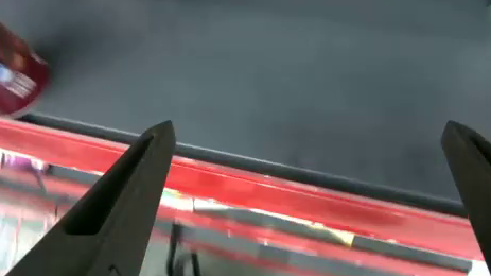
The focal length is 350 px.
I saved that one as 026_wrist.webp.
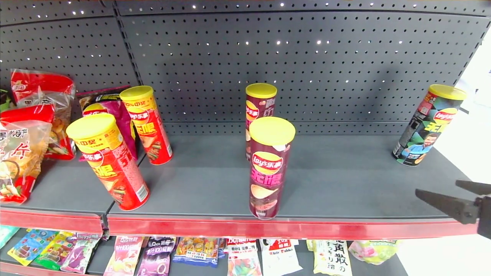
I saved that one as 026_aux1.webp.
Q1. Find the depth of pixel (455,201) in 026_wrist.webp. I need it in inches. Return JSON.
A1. {"result_in": 8.4}

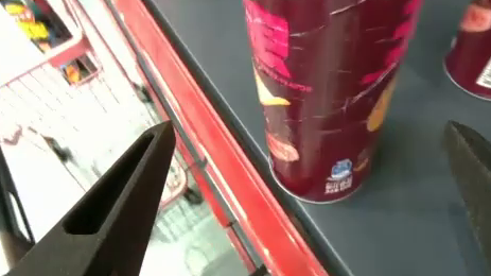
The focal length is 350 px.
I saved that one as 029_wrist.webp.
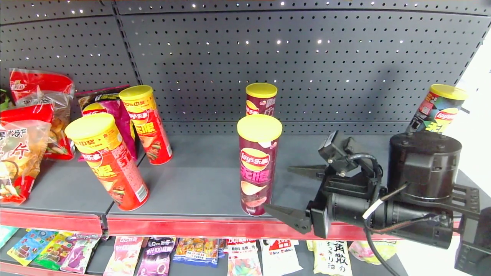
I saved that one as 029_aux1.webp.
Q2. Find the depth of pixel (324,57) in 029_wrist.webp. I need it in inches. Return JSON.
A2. {"result_in": 4.4}

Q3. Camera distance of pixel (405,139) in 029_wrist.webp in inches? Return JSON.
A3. {"result_in": 8.6}

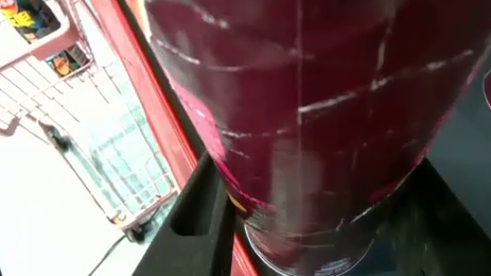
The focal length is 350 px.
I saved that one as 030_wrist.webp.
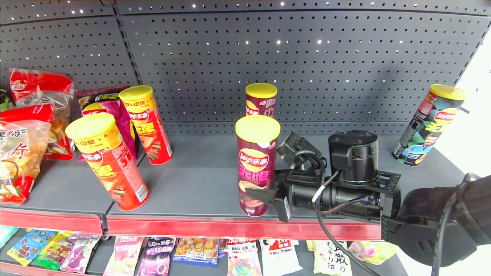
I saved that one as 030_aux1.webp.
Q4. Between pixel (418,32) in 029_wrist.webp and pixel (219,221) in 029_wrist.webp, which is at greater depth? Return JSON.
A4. {"result": "pixel (219,221) in 029_wrist.webp"}

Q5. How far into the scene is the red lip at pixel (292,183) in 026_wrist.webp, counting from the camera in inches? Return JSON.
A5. {"result_in": 9.5}

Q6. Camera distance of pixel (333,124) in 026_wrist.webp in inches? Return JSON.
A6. {"result_in": 9.9}

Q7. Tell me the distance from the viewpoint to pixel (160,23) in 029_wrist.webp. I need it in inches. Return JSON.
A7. {"result_in": 13.4}

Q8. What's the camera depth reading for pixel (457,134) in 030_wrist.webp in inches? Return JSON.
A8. {"result_in": 7.0}

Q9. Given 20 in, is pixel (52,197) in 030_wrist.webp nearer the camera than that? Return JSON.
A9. {"result": false}

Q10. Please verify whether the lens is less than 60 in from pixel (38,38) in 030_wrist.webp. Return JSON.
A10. {"result": true}

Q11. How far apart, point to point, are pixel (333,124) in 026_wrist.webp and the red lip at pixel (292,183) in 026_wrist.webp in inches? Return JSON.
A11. {"result_in": 2.1}

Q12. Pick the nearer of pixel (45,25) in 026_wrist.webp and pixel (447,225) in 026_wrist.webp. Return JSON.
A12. {"result": "pixel (447,225) in 026_wrist.webp"}

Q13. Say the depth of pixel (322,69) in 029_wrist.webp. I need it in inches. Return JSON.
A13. {"result_in": 4.6}

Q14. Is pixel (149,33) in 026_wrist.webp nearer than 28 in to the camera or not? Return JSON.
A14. {"result": true}

